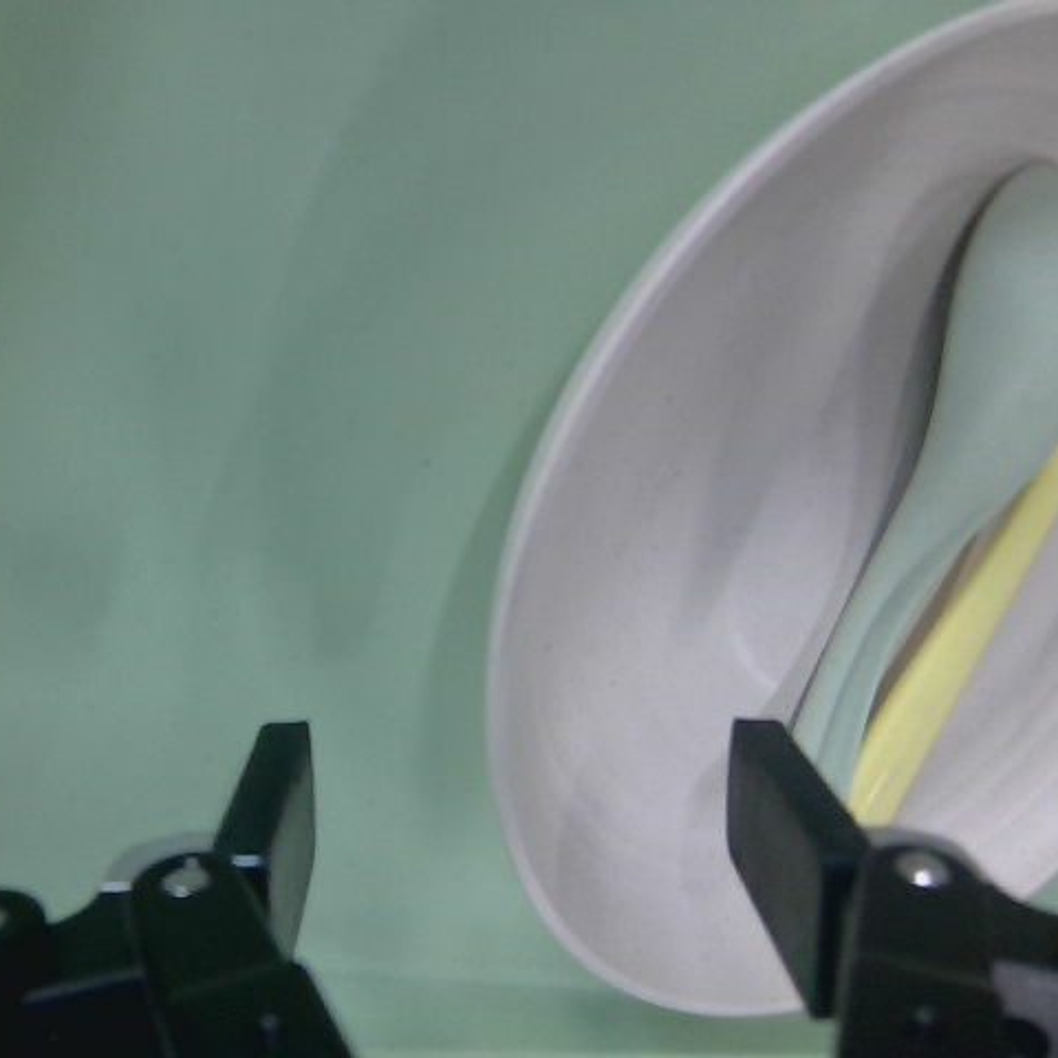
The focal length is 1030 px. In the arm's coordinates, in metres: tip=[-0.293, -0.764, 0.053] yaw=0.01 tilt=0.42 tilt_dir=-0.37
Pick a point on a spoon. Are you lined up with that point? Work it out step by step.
Spoon: pixel (1026, 336)
Where the gripper would land: (449, 683)
Error right in the picture ≈ 0.105 m
Error up in the picture ≈ 0.058 m
Picture right, in the arm's axes = (cos(yaw), sin(yaw)) = (cos(0.01), sin(0.01)) = (1.000, 0.010)
Picture up, in the arm's axes = (-sin(yaw), cos(yaw)) = (-0.010, 1.000)
Move = error right × picture right + error up × picture up = 0.105 × (1.000, 0.010) + 0.058 × (-0.010, 1.000) = (0.104, 0.059) m
Target = tip + move = (-0.293, -0.764) + (0.104, 0.059) = (-0.189, -0.705) m
Distance to move = √(0.104² + 0.059²) = 0.120 m
Lined up (within 0.02 m)? 0.120 ≥ 0.02, so no
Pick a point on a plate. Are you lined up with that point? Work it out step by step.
Plate: pixel (726, 452)
Where the gripper would land: (449, 683)
Error right in the picture ≈ 0.053 m
Error up in the picture ≈ 0.037 m
Picture right, in the arm's axes = (cos(yaw), sin(yaw)) = (cos(0.01), sin(0.01)) = (1.000, 0.010)
Picture up, in the arm's axes = (-sin(yaw), cos(yaw)) = (-0.010, 1.000)
Move = error right × picture right + error up × picture up = 0.053 × (1.000, 0.010) + 0.037 × (-0.010, 1.000) = (0.053, 0.038) m
Target = tip + move = (-0.293, -0.764) + (0.053, 0.038) = (-0.240, -0.726) m
Distance to move = √(0.053² + 0.038²) = 0.065 m
Lined up (within 0.02 m)? 0.065 ≥ 0.02, so no
